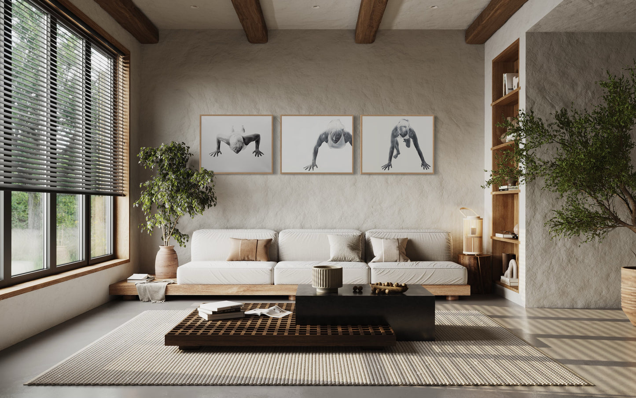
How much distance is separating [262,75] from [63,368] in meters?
4.28

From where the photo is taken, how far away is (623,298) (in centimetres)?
404

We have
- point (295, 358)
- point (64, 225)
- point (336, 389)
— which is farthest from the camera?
point (64, 225)

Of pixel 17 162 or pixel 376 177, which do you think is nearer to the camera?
pixel 17 162

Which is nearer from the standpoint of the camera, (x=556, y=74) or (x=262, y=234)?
(x=556, y=74)

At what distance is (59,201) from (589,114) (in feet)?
17.5

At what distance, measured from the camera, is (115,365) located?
2.99 metres

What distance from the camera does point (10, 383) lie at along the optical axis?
2689 mm

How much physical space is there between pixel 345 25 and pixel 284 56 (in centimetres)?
90

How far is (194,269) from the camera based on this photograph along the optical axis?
17.0ft

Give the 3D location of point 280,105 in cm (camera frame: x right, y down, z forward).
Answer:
(-50, -126, 604)

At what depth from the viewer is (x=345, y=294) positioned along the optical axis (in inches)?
140

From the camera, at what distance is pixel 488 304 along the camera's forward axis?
4969 mm

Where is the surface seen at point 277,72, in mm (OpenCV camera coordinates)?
(-538, -1690, 6059)

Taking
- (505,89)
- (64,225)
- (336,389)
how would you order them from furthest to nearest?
(505,89) > (64,225) > (336,389)

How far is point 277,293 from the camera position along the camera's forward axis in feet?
16.7

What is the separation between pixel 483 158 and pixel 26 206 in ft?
17.2

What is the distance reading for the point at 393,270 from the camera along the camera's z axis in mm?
5121

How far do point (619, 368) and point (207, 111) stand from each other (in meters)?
5.16

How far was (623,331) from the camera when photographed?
386cm

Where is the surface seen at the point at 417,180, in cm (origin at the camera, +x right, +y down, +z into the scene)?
(132, -25, 603)

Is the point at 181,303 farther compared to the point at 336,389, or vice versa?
the point at 181,303

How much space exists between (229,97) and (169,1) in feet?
4.42
